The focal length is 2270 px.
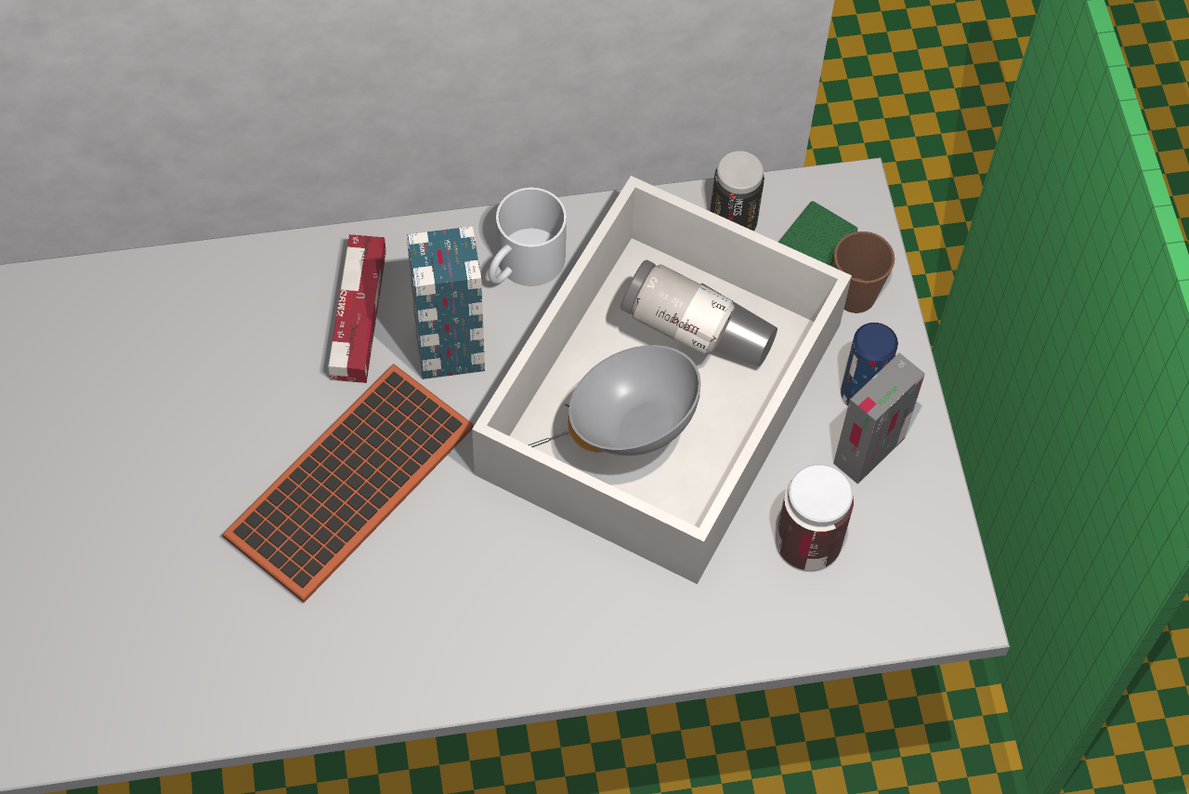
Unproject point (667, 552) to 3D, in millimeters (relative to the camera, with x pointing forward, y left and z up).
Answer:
(2636, -85, -181)

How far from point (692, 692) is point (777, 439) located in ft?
1.13

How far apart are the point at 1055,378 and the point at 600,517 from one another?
0.64m

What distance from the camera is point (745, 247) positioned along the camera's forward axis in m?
2.77

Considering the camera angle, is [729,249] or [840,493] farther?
[729,249]

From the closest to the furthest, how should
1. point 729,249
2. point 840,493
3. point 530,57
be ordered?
point 840,493 < point 729,249 < point 530,57

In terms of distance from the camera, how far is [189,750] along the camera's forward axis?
2557 mm

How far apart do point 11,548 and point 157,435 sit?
218 mm

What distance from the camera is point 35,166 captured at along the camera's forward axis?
10.512 ft

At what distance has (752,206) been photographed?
2.83m

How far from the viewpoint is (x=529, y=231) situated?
288.9 centimetres

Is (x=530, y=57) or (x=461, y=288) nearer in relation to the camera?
(x=461, y=288)

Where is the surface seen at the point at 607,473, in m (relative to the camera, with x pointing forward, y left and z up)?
(2.730, -0.015, -0.092)

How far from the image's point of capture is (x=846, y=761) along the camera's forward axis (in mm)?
3268

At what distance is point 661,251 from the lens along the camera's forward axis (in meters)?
2.88

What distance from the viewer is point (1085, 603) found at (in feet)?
9.41

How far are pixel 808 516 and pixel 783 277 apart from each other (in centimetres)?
36.0
